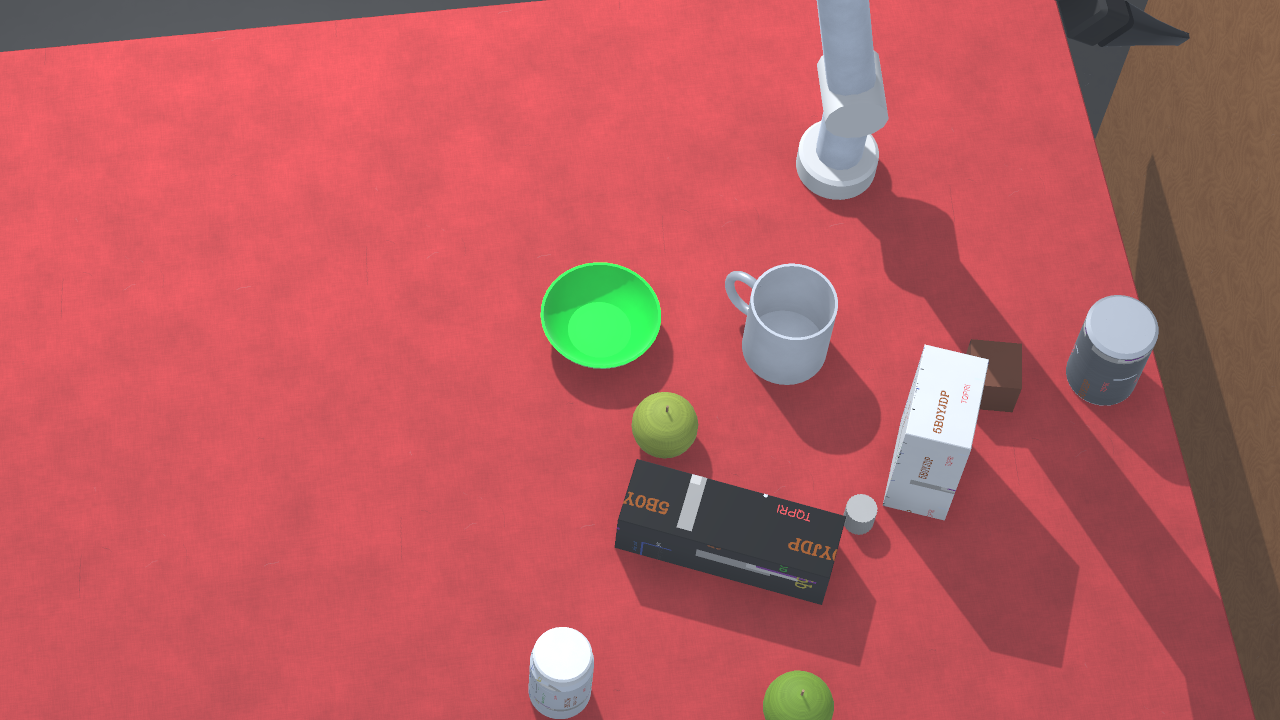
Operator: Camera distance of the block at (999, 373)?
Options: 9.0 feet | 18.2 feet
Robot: 9.0 feet
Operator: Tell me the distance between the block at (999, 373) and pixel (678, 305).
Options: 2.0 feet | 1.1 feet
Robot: 1.1 feet
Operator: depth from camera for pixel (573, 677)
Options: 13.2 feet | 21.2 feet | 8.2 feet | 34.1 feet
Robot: 8.2 feet
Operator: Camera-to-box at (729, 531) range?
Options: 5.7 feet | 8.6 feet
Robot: 8.6 feet
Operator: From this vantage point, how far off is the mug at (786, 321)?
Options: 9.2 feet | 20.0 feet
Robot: 9.2 feet
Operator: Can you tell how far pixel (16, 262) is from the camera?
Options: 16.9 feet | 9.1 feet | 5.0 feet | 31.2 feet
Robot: 9.1 feet
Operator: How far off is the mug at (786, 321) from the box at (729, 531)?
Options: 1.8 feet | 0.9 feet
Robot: 0.9 feet
